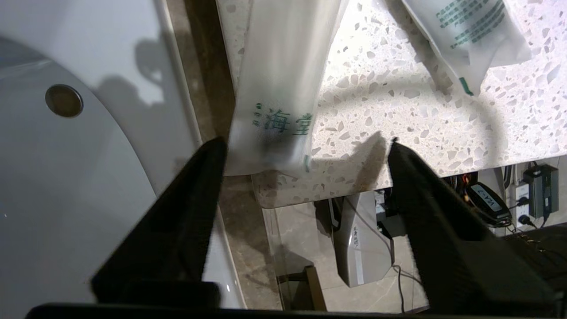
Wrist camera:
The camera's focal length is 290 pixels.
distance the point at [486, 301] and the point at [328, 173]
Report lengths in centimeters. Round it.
Approx. 9 cm
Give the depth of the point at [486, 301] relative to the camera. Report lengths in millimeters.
Approx. 62 mm
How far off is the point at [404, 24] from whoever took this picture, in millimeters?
Approx. 119 mm
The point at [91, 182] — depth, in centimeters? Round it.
Approx. 81 cm
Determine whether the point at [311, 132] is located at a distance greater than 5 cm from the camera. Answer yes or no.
Yes
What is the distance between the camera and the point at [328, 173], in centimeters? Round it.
Approx. 14 cm
